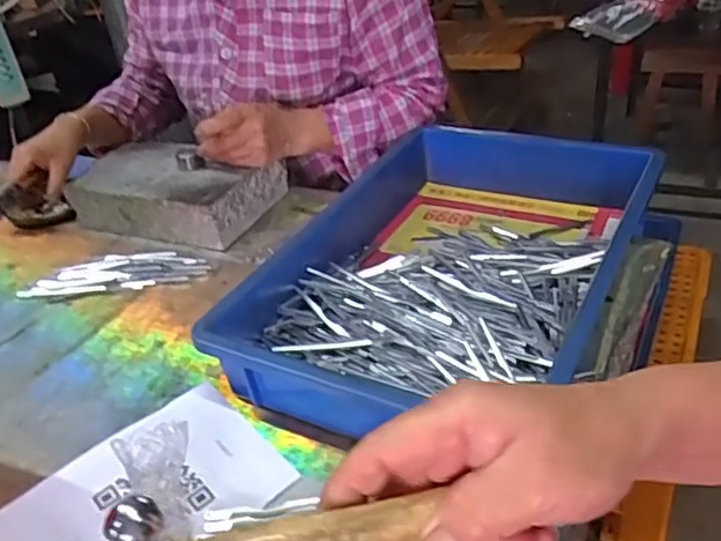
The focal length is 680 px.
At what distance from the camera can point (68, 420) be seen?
59.1cm

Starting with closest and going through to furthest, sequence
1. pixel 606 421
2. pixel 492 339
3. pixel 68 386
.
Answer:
pixel 606 421 → pixel 492 339 → pixel 68 386

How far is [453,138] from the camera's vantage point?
776mm

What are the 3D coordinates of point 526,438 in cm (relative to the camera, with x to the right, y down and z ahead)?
(5.7, 5.8, 23.3)

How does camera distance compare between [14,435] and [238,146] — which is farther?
[238,146]

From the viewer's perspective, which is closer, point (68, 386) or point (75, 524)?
point (75, 524)

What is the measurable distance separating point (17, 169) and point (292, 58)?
1.261ft

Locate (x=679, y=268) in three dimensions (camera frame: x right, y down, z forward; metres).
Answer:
(0.492, -0.003, 1.045)

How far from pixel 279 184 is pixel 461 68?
1.15 meters

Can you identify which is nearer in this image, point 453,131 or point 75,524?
point 75,524

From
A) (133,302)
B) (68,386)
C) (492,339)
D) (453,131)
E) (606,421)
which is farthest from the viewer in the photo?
(453,131)

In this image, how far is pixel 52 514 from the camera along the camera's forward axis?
1.620ft

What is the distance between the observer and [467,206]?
0.78 m

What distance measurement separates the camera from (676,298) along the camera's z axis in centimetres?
100.1

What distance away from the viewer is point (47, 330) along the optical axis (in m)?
0.69

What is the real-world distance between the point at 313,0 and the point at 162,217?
1.022ft

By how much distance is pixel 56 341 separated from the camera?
670 mm

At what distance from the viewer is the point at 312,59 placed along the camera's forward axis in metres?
0.85

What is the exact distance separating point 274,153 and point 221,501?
1.473ft

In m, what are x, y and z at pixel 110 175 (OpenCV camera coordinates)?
(-0.314, -0.120, 0.852)

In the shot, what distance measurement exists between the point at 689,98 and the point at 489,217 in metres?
1.36

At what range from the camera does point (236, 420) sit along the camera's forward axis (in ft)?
1.80

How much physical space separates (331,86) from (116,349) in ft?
1.48
